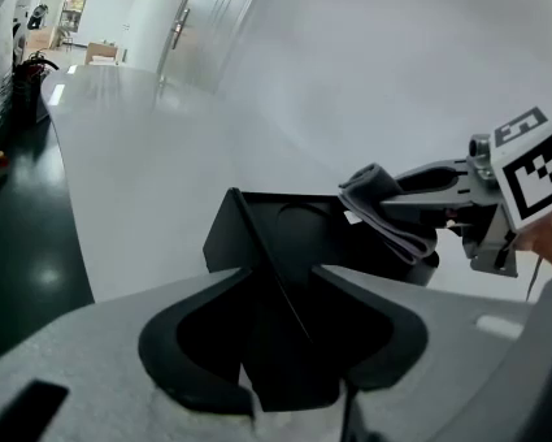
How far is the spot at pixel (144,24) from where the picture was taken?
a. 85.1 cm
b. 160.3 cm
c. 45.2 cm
b
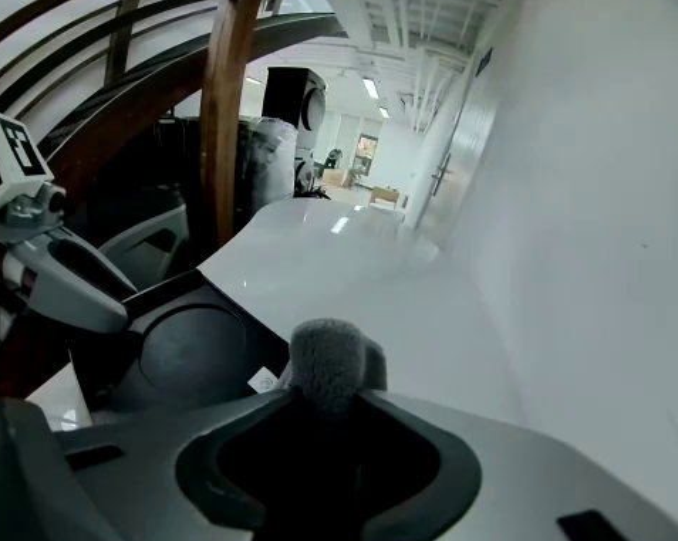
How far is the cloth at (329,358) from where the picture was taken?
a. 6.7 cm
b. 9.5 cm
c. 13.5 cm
b
